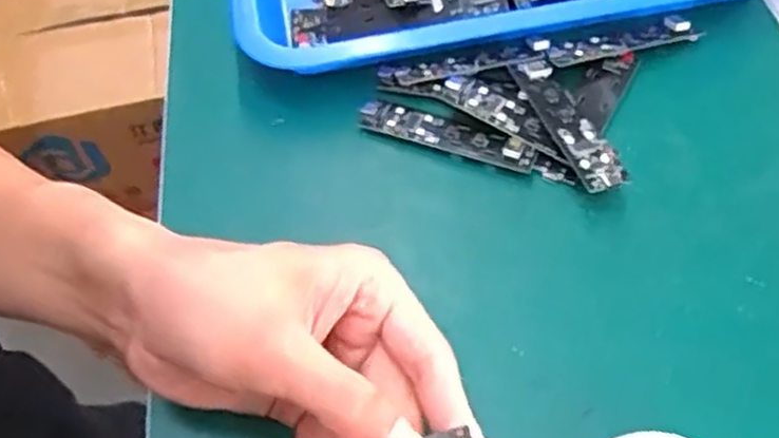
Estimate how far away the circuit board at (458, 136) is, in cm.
38.9
